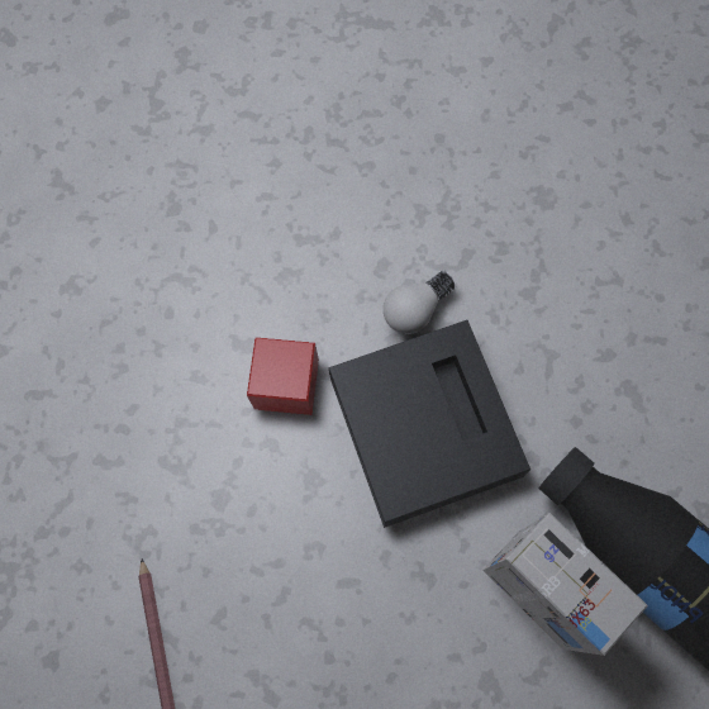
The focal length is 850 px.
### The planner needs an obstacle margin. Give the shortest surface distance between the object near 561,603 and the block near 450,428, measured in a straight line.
~2.7 centimetres.

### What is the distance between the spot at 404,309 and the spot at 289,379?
~7.7 centimetres.

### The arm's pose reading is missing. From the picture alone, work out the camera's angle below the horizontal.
~73°.

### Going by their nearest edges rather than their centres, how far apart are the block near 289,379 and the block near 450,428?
~0.8 centimetres.

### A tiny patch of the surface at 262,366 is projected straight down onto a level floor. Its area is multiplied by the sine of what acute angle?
~90°.

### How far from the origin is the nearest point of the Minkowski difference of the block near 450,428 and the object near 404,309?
~0.7 centimetres.

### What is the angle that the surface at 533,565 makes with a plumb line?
~90°.

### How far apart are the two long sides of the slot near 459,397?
~1.5 centimetres.

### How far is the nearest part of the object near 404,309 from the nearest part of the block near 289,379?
~4.4 centimetres.

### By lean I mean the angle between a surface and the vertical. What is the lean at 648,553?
~70°.

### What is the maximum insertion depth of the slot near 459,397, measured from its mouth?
~1.3 centimetres.

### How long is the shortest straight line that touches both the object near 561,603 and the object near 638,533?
~0.9 centimetres.

